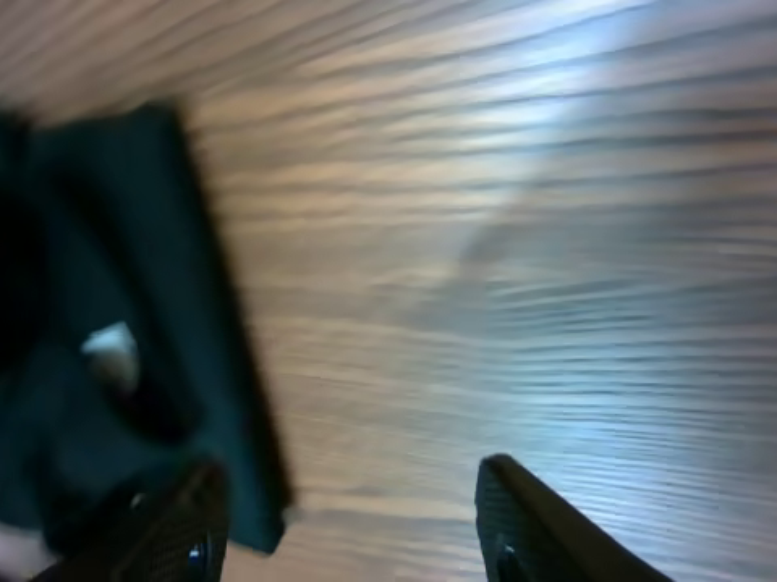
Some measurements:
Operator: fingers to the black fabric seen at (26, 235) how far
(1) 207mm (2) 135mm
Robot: 1
